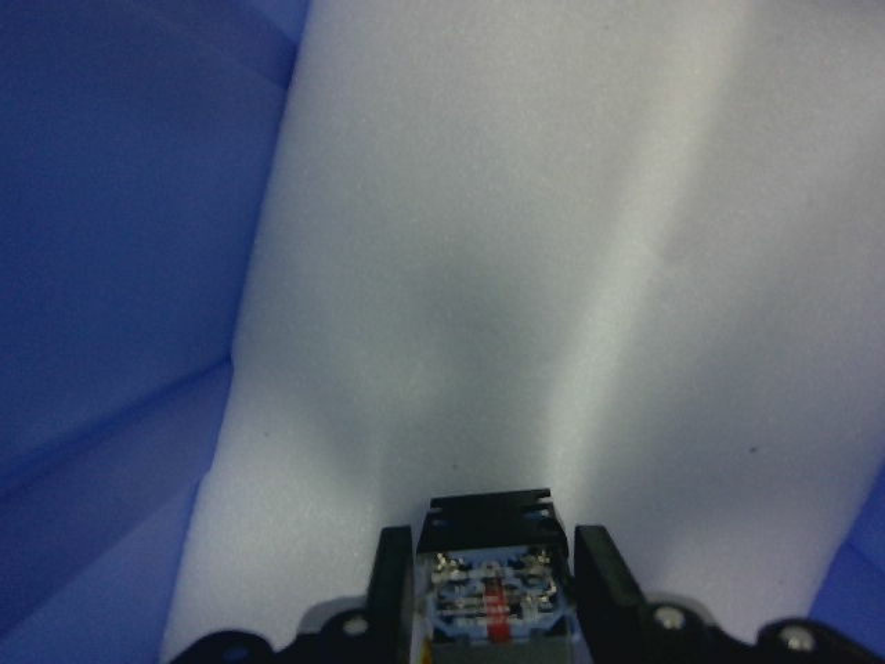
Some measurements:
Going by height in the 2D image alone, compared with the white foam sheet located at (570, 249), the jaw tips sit lower.
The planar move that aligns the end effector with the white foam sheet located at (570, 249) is 2.1 cm right and 7.8 cm up.
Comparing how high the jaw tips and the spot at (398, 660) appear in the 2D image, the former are higher.
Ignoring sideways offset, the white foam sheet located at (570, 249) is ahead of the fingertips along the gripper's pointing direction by 1.6 cm.
